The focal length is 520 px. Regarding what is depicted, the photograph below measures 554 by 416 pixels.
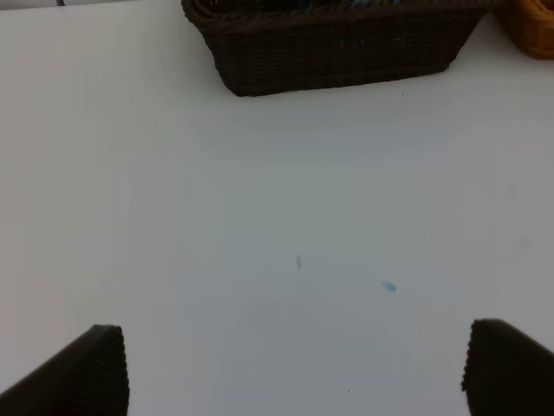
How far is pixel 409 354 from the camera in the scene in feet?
1.221

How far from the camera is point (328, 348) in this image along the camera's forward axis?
1.229 feet

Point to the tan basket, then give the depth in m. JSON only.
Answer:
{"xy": [537, 17], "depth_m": 0.556}

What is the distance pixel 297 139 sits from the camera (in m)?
0.513

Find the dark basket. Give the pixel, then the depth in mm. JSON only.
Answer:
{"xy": [334, 52], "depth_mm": 513}

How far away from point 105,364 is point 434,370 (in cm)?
30.4

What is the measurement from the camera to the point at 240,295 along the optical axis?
401 mm

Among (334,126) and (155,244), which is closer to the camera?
(155,244)

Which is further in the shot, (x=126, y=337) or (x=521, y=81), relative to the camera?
(x=521, y=81)

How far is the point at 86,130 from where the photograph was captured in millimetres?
517

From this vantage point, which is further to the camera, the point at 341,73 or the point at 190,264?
the point at 341,73

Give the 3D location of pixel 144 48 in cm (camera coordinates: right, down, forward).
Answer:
(-15.8, -18.6, 60.5)

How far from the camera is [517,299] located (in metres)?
0.401

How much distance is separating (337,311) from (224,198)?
0.476 ft

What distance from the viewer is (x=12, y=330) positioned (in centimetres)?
38.2

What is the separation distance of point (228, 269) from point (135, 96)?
9.45 inches

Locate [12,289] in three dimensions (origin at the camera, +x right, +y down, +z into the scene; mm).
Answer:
(-204, 60, 402)

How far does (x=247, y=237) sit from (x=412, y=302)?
14.2cm

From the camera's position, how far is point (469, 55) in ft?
1.987
